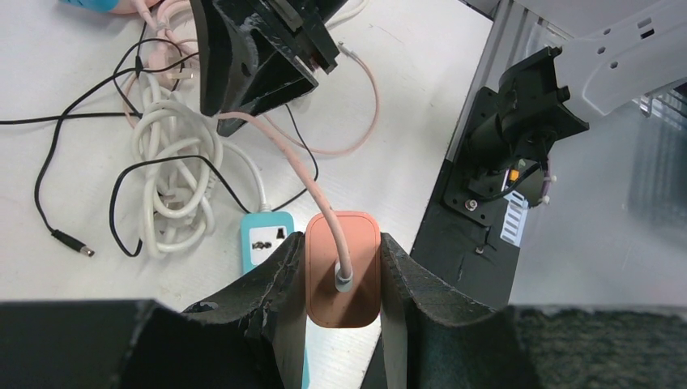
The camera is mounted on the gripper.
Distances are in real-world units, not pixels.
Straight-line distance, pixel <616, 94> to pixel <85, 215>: 47.7 centimetres.
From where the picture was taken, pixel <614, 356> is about 3.0 centimetres away.
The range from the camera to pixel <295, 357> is 10.6 centimetres.
